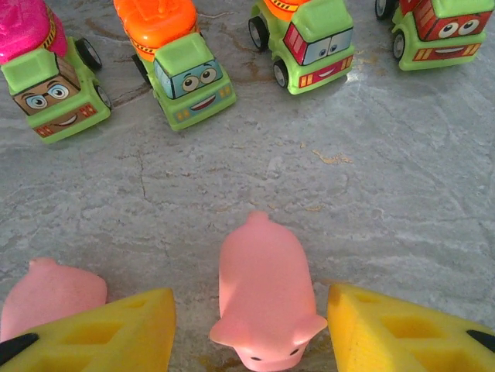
Which way is the pink-topped truck located at (49, 66) from the gripper, left or right? Return JSON.
=> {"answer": "left"}
Distance of the pink toy located at (268, 322) from the gripper fingertips in inches? Return JSON.
=> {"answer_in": 0.4}
In the gripper's frame of reference, is the pink-topped truck located at (49, 66) up or down from the jaws' axis, and how much in inches? Return JSON. Positive means down.
=> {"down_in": -2.6}
How far ahead along the tool axis is the pink-topped truck located at (49, 66) from the TCP in inches? Return JSON.
=> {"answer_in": 1.8}
